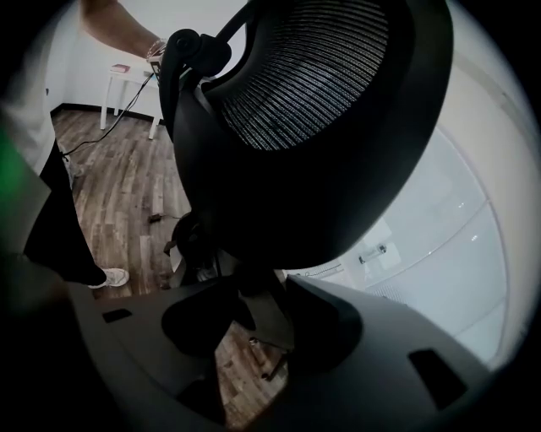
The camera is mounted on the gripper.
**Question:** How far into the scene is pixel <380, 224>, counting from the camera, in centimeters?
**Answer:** 94.5

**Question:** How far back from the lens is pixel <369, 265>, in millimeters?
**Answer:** 976

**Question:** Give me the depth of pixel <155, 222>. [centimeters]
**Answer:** 89.2

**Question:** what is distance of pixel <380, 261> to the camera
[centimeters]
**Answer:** 91.3

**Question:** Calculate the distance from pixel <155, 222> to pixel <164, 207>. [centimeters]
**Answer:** 18.7

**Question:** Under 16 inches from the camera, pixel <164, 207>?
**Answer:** Nope.

